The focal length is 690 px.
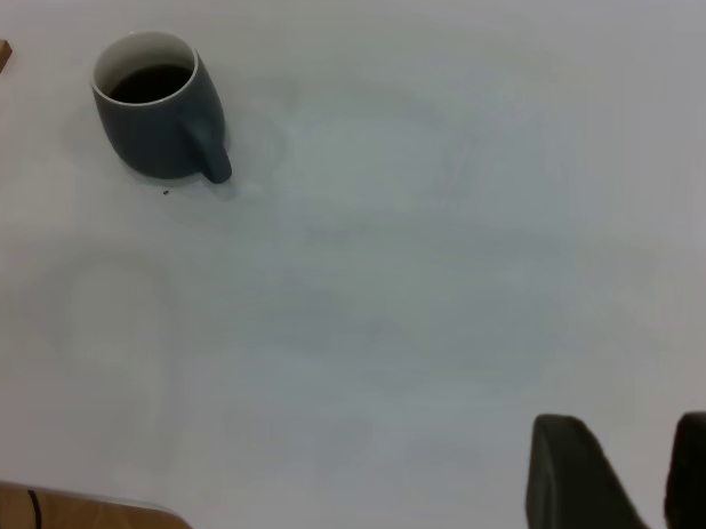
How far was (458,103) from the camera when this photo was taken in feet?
2.084

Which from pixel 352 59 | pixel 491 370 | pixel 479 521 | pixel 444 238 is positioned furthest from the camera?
pixel 352 59

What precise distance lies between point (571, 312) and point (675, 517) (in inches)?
16.42

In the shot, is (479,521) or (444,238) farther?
(444,238)

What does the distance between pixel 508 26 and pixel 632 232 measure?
9.83 inches

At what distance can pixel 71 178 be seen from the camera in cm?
58.1

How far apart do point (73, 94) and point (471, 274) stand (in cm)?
38.8

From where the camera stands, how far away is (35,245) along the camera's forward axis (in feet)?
1.799

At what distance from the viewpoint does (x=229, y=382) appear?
0.494 meters

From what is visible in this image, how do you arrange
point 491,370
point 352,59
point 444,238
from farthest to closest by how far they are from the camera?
point 352,59 → point 444,238 → point 491,370

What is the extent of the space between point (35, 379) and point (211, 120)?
0.768 ft

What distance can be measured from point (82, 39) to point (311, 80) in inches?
8.72

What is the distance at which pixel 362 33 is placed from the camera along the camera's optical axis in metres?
0.678

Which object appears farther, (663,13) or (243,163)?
(663,13)

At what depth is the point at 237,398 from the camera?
48.8 cm

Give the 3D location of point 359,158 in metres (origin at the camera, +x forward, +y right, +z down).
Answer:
(0.600, 0.005, -0.092)

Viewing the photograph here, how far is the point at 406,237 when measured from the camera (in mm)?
560

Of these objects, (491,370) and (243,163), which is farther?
(243,163)

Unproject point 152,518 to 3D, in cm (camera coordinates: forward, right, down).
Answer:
(44.6, -12.8, 16.3)

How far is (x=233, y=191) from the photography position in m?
0.579

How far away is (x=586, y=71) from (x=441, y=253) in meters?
0.250

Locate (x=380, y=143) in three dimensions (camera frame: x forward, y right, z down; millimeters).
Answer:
(609, 24, -106)

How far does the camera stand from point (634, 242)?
22.15 inches
